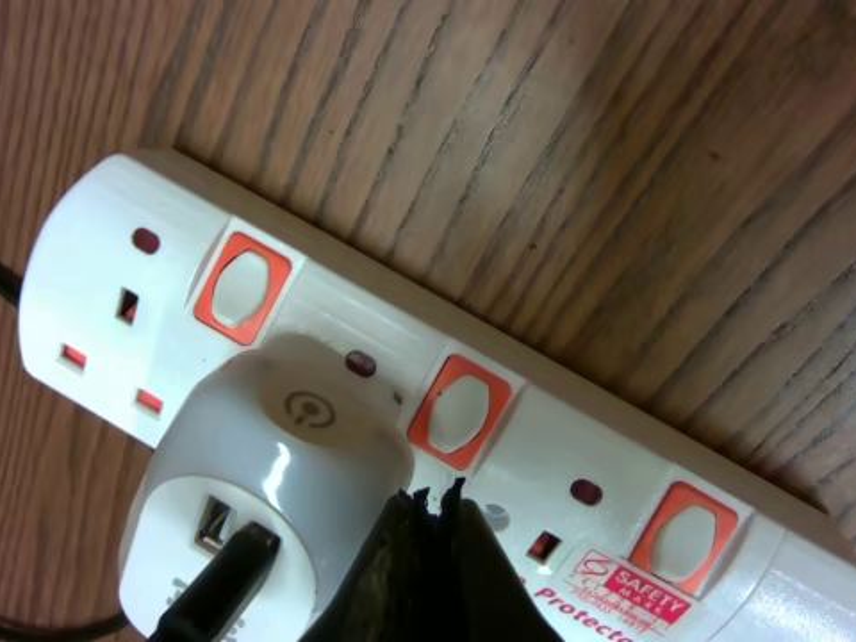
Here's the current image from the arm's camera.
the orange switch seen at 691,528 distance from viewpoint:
0.120 meters
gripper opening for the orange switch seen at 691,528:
0.016 meters
